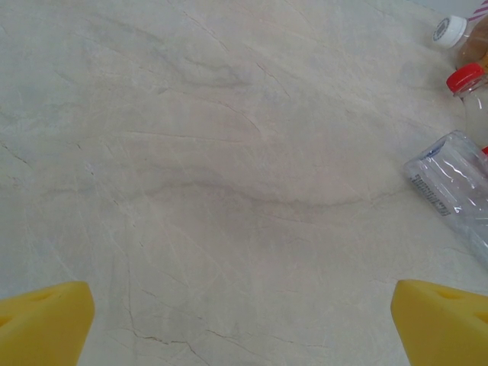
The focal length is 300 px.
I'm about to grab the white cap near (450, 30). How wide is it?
approximately 0.028 m

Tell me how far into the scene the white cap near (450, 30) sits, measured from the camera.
approximately 0.314 m

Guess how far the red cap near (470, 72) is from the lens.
approximately 0.290 m

